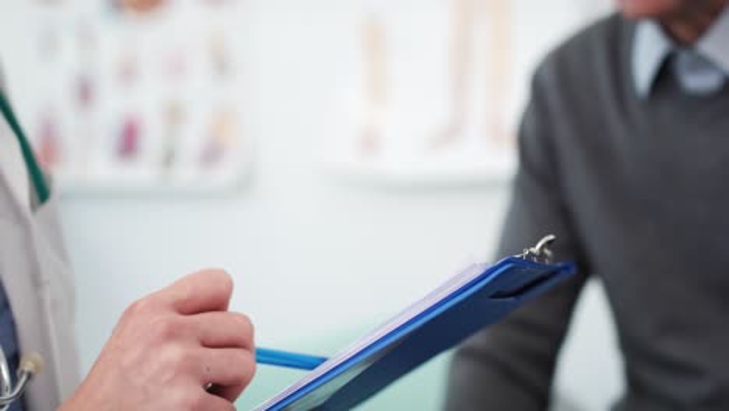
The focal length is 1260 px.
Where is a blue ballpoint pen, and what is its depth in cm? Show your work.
Location: (288, 358)
Endpoints: (256, 355), (326, 360)
Apparent size = √((326 - 256)² + (360 - 355)²) = 70 px
Actual size ≈ 4.8 cm
Depth = focal length · actual size / apparent size = 1260 · 4.8 / 70 = 86.4 cm
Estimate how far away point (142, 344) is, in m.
0.753
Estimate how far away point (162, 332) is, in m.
0.754
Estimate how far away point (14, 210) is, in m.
0.882
